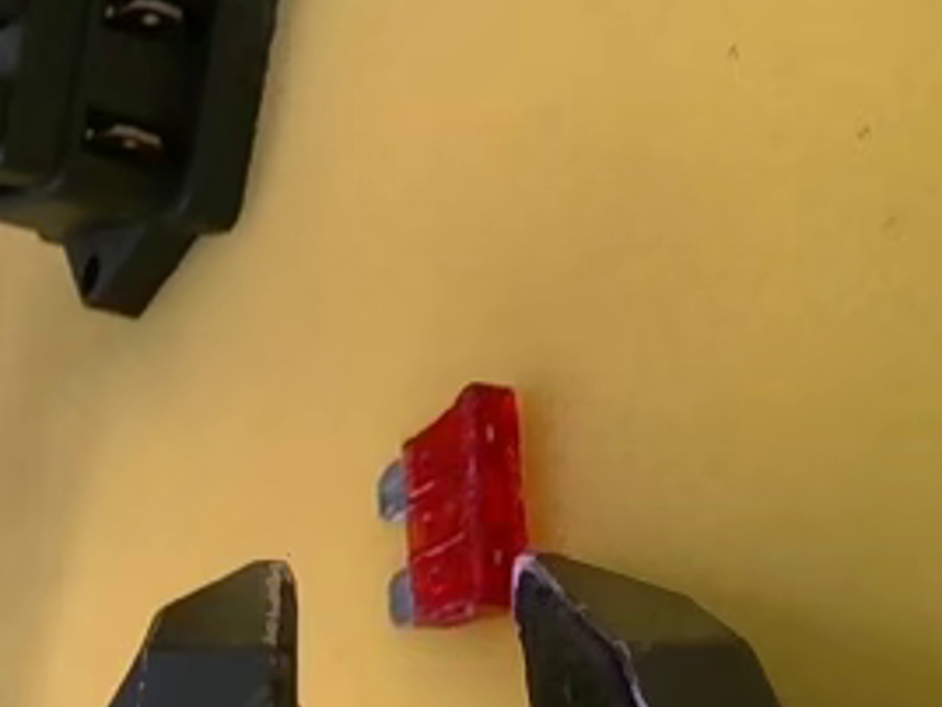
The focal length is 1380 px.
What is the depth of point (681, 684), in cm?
7.9
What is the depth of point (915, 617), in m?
0.077
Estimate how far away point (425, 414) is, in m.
0.124
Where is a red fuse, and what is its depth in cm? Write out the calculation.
Position in the image: (463, 505)
Endpoints: (446, 412), (459, 625)
Size in the image = √((459 - 446)² + (625 - 412)²) = 213 px
True size ≈ 1.8 cm
Distance from the camera = focal length · true size / size in the image = 1380 · 1.8 / 213 = 11.7 cm
